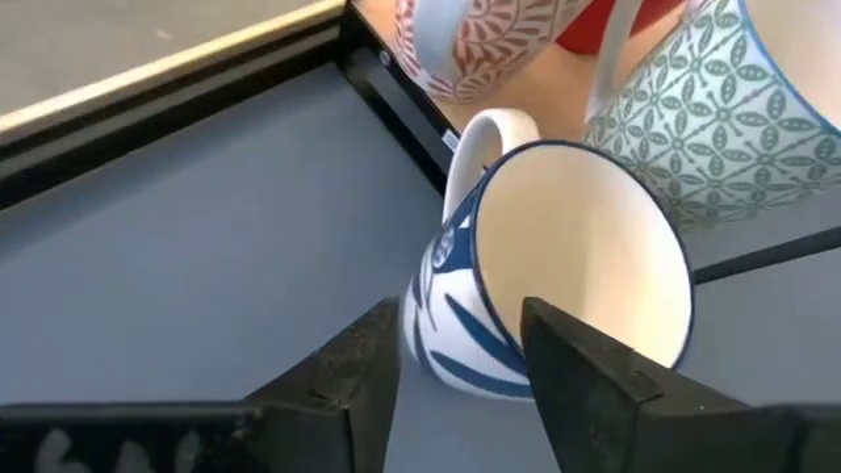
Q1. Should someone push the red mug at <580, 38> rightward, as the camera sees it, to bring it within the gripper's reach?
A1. no

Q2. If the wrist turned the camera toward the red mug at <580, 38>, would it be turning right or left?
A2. right

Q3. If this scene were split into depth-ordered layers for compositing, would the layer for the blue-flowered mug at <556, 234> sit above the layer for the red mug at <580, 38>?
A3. yes

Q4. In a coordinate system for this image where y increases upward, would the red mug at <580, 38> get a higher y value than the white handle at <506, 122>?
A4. yes

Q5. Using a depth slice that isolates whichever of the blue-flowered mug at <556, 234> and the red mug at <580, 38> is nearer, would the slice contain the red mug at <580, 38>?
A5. no

